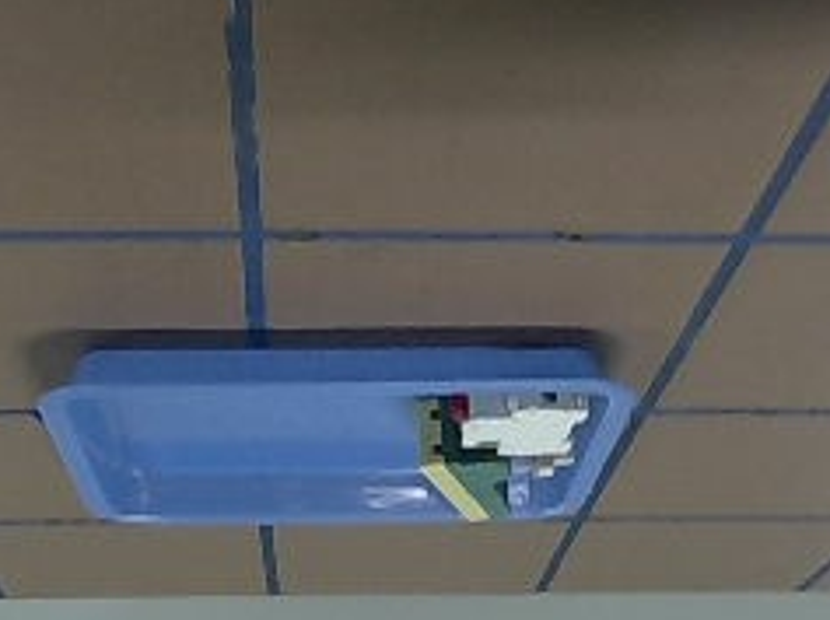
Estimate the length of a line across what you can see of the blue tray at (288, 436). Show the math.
Physical size ~ 33.1 cm
Edge pixels: (54, 436), (618, 436)
Size in pixels = 618 - 54 = 564 px
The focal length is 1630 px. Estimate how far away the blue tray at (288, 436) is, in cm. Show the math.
Depth = focal length * physical size / size in pixels = 1630 * 33.1 / 564 = 95.7 cm
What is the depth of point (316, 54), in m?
0.625
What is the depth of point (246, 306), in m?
0.847
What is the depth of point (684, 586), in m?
1.442
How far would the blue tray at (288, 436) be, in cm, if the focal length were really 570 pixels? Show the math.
Depth = focal length * physical size / size in pixels = 570 * 33.1 / 564 = 33.5 cm
